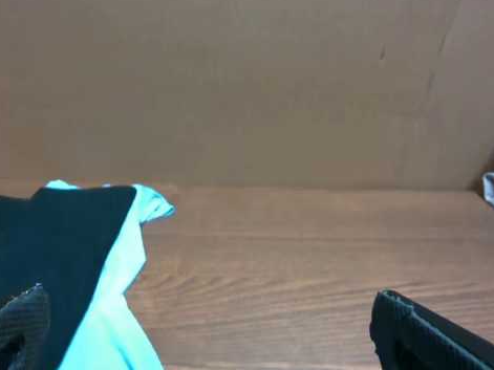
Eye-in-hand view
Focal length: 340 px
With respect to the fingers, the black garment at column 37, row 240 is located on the left.
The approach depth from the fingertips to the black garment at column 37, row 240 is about 30 centimeters.
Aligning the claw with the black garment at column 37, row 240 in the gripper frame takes 24 centimeters to the left and 20 centimeters down.
